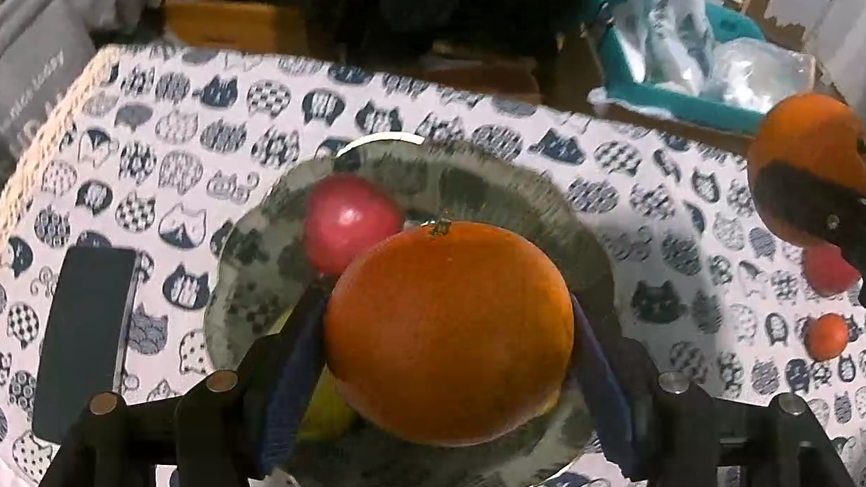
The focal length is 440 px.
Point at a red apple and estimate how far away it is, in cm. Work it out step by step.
Pixel: (350, 216)
Endpoints: (305, 246), (381, 190)
Size in the image = sqrt((381 - 305)**2 + (246 - 190)**2) = 94 px
True size ~ 5.6 cm
Distance = focal length * true size / size in the image = 440 * 5.6 / 94 = 26.2 cm
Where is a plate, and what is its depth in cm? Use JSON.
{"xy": [370, 476], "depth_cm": 20.8}
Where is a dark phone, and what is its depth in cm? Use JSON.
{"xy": [86, 328], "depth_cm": 21.6}
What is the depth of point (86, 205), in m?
0.275
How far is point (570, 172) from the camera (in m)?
0.338
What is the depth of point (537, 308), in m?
0.091
